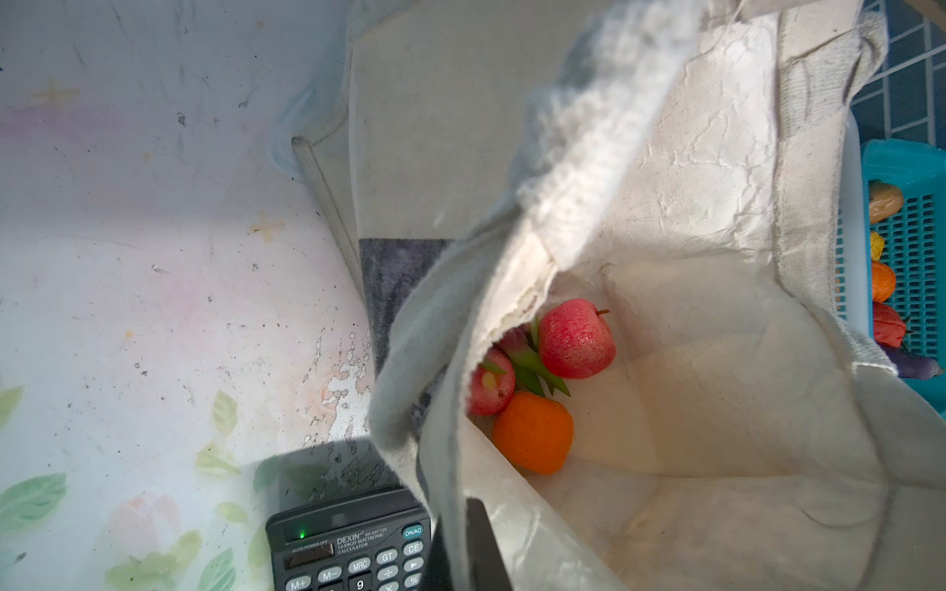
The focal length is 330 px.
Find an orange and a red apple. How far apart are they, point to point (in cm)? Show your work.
Orange: at (533, 429), depth: about 26.8 cm
Red apple: at (576, 341), depth: about 26.7 cm
Difference in the image plane: about 7.4 cm
Depth difference = 26.8 - 26.7 = 0.1 cm
Distance = sqrt(difference in the image plane^2 + depth difference^2) = sqrt(7.4^2 + 0.1^2) = 7.4 cm
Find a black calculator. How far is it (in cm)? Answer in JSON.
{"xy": [356, 542], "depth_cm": 25.8}
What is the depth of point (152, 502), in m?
0.234
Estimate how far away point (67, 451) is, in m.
0.217
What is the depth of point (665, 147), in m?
0.211
